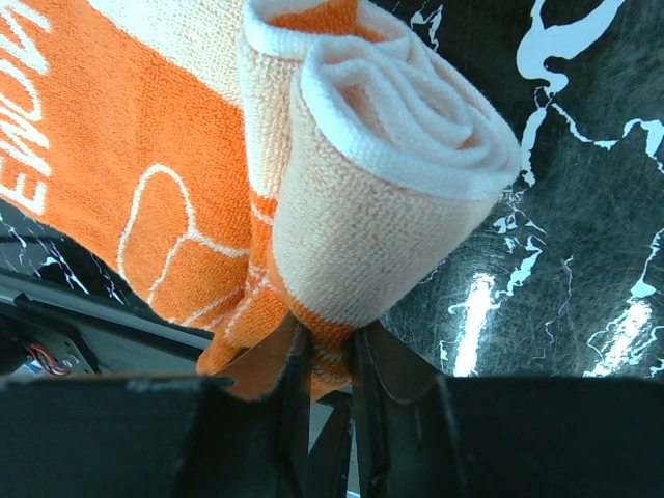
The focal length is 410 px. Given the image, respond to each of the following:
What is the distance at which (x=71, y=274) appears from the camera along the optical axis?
293 millimetres

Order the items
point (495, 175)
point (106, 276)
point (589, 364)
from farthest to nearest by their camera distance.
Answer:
1. point (106, 276)
2. point (589, 364)
3. point (495, 175)

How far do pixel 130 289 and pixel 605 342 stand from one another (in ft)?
0.900

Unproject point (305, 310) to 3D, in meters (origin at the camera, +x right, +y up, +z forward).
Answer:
(-0.009, -0.016, 0.117)

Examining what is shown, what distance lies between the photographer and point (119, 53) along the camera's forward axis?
0.134m

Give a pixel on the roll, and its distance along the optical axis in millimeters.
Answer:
(394, 208), 88 millimeters

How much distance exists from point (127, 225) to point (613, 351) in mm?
222

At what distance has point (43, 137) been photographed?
0.176m

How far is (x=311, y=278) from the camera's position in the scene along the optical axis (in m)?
0.109

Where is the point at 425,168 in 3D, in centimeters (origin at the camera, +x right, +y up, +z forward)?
(1.8, 1.7, 8.4)

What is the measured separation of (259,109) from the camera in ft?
0.343

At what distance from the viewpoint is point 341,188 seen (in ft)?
0.289

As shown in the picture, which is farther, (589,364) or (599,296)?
(589,364)

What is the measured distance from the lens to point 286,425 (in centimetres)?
6.4

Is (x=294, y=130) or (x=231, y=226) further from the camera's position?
(x=231, y=226)

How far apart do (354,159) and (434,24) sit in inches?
2.51

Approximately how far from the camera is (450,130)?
0.305 ft

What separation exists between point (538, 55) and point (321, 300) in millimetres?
92
